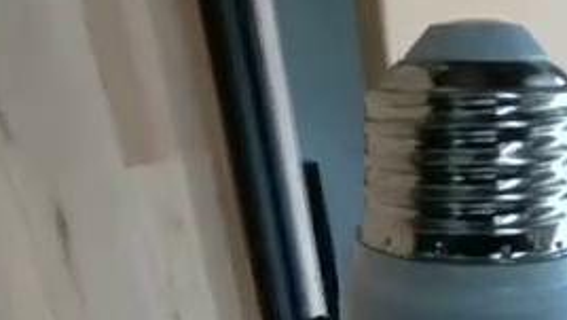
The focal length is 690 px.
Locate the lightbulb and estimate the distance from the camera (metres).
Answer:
(470,295), 0.072 metres

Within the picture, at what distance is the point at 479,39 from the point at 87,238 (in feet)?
0.86

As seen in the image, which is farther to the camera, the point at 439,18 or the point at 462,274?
the point at 439,18

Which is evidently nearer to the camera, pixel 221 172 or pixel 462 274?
pixel 462 274

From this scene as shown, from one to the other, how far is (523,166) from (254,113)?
0.28 meters

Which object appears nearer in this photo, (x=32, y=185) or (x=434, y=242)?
(x=434, y=242)

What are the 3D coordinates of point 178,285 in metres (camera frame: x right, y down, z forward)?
(-0.049, 0.061, 0.340)

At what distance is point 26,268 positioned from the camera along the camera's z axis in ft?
0.98

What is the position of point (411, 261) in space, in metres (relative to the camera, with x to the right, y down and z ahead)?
(0.015, 0.012, 0.076)

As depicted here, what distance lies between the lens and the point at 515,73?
0.247 feet

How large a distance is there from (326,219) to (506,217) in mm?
323

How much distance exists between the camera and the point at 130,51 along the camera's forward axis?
325 millimetres

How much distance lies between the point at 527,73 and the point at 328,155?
1.087 feet

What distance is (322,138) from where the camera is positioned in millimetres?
402

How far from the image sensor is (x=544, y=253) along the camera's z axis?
0.07 m

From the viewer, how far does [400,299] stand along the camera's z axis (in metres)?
0.08

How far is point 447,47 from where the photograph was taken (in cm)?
8.0

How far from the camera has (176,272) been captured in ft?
1.11
